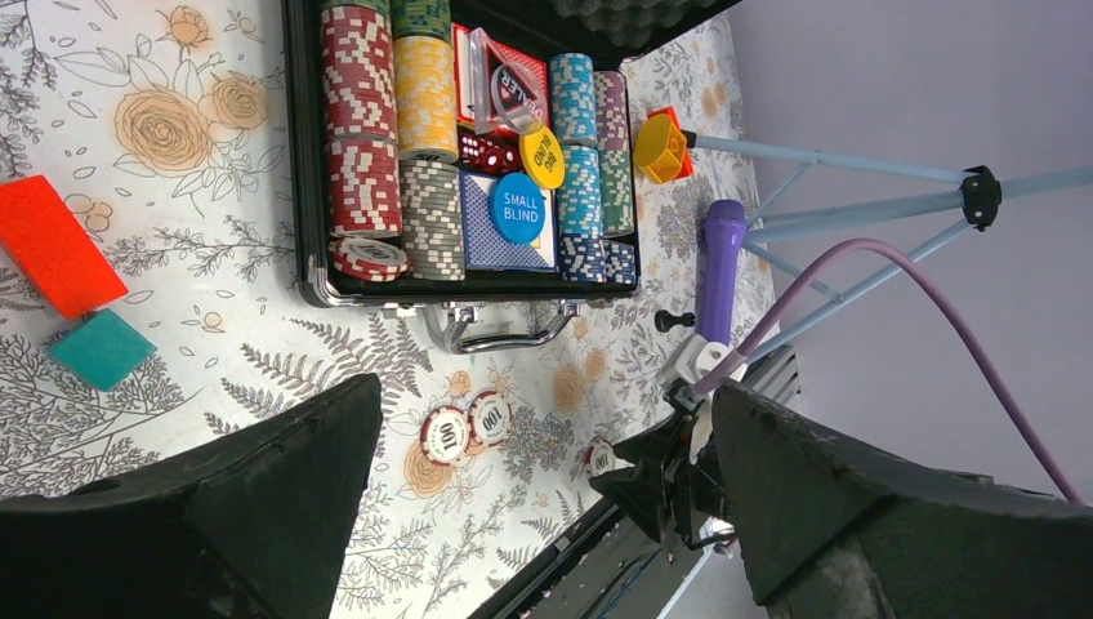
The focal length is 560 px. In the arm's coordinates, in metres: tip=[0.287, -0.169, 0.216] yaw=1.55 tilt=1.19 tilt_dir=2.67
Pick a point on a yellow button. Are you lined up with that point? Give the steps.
Yellow button: at (540, 148)
Going straight down, the gripper lands at: (253, 383)
Gap right in the image ~ 0.172 m
Gap up in the image ~ 0.171 m
Image right, in the arm's axes = (cos(yaw), sin(yaw)) = (cos(1.55), sin(1.55)) = (0.021, 1.000)
Image up, in the arm's axes = (-sin(yaw), cos(yaw)) = (-1.000, 0.021)
Move = gap right * image right + gap up * image up = 0.172 * (0.021, 1.000) + 0.171 * (-1.000, 0.021) = (-0.167, 0.176) m
Goal = tip + move = (0.287, -0.169) + (-0.167, 0.176) = (0.120, 0.007) m
Length of the move = sqrt((-0.167)**2 + 0.176**2) = 0.243 m
Lined up (within 0.02 m)? 0.243 >= 0.02, so no
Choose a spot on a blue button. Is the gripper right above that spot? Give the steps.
Blue button: at (517, 206)
Going straight down, the gripper lands at: (253, 383)
Gap right in the image ~ 0.154 m
Gap up in the image ~ 0.123 m
Image right, in the arm's axes = (cos(yaw), sin(yaw)) = (cos(1.55), sin(1.55)) = (0.021, 1.000)
Image up, in the arm's axes = (-sin(yaw), cos(yaw)) = (-1.000, 0.021)
Move = gap right * image right + gap up * image up = 0.154 * (0.021, 1.000) + 0.123 * (-1.000, 0.021) = (-0.120, 0.157) m
Goal = tip + move = (0.287, -0.169) + (-0.120, 0.157) = (0.167, -0.012) m
Length of the move = sqrt((-0.120)**2 + 0.157**2) = 0.198 m
Lined up (within 0.02 m)? 0.198 >= 0.02, so no
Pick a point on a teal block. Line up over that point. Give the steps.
Teal block: at (103, 348)
Going straight down, the gripper lands at: (253, 383)
Gap right in the image ~ -0.067 m
Gap up in the image ~ 0.014 m
Image right, in the arm's axes = (cos(yaw), sin(yaw)) = (cos(1.55), sin(1.55)) = (0.021, 1.000)
Image up, in the arm's axes = (-sin(yaw), cos(yaw)) = (-1.000, 0.021)
Move = gap right * image right + gap up * image up = -0.067 * (0.021, 1.000) + 0.014 * (-1.000, 0.021) = (-0.015, -0.067) m
Goal = tip + move = (0.287, -0.169) + (-0.015, -0.067) = (0.272, -0.236) m
Length of the move = sqrt((-0.015)**2 + (-0.067)**2) = 0.069 m
Already lined up (within 0.02 m)? 0.069 >= 0.02, so no
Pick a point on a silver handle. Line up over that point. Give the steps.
Silver handle: at (445, 335)
Going straight down, the gripper lands at: (253, 383)
Gap right in the image ~ 0.115 m
Gap up in the image ~ 0.031 m
Image right, in the arm's axes = (cos(yaw), sin(yaw)) = (cos(1.55), sin(1.55)) = (0.021, 1.000)
Image up, in the arm's axes = (-sin(yaw), cos(yaw)) = (-1.000, 0.021)
Move = gap right * image right + gap up * image up = 0.115 * (0.021, 1.000) + 0.031 * (-1.000, 0.021) = (-0.029, 0.116) m
Goal = tip + move = (0.287, -0.169) + (-0.029, 0.116) = (0.258, -0.053) m
Length of the move = sqrt((-0.029)**2 + 0.116**2) = 0.120 m
Already lined up (within 0.02 m)? 0.120 >= 0.02, so no
